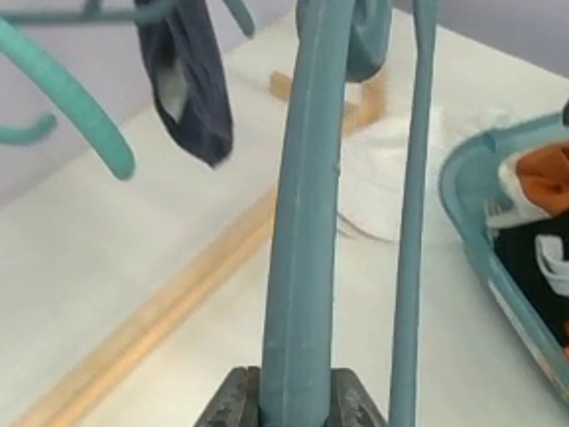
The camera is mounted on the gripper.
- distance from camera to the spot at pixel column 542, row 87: 95.3 cm.
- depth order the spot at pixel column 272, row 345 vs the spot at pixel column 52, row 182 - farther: The spot at pixel column 52, row 182.
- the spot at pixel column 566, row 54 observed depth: 100.8 cm.
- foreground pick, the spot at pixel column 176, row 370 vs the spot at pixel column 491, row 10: The spot at pixel column 176, row 370.
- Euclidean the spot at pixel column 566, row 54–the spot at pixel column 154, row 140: 49.0 cm.
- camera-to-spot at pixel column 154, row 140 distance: 93.4 cm.
